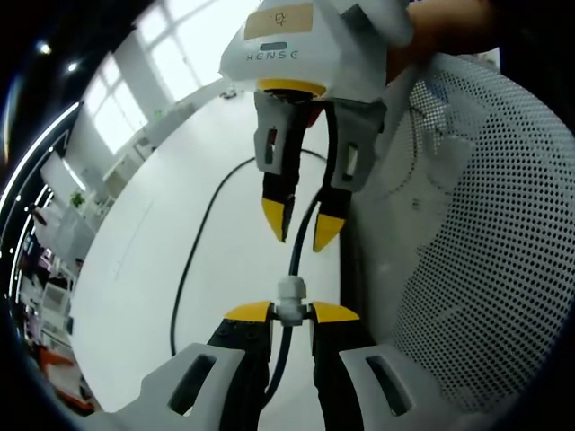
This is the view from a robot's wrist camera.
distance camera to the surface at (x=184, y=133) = 38.1 inches
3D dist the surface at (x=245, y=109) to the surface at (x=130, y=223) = 28.1 inches
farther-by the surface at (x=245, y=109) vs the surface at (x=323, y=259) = 22.4 inches
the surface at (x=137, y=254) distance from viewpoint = 14.3 inches
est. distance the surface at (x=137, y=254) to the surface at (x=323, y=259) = 17.8 inches
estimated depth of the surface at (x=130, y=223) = 19.1 inches
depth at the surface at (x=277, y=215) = 6.0 inches
